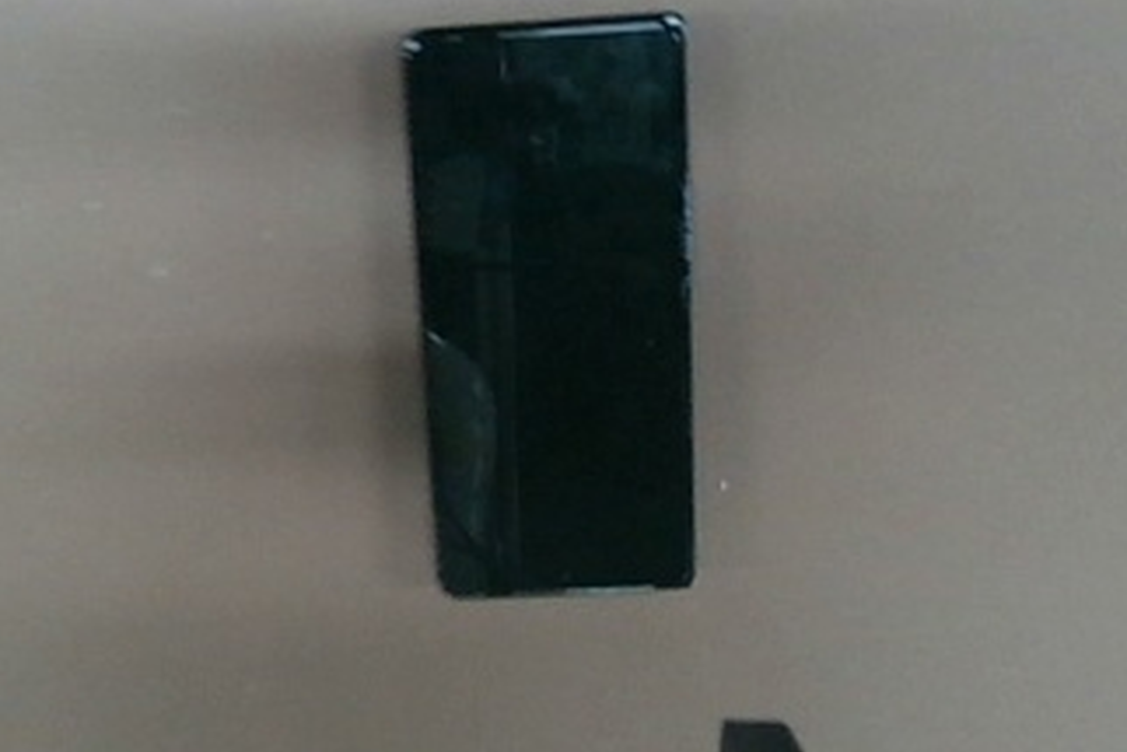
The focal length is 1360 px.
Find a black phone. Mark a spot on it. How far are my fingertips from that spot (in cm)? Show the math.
Where the fingertips would meet: at (332, 750), depth ≈ 16.4 cm
Black phone: at (540, 127), depth ≈ 34.3 cm
Forward = object depth - fingertip depth = 34.3 - 16.4 = 17.9 cm
Right of the fingertips ≈ 4.1 cm
Down from the fingertips ≈ -9.3 cm
Straight-line distance = √(forward² + right² + down²) = √(17.9² + 4.1² + (-9.3)²) = 20.6 cm
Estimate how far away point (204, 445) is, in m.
0.375
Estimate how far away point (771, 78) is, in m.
0.351
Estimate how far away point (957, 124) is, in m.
0.354
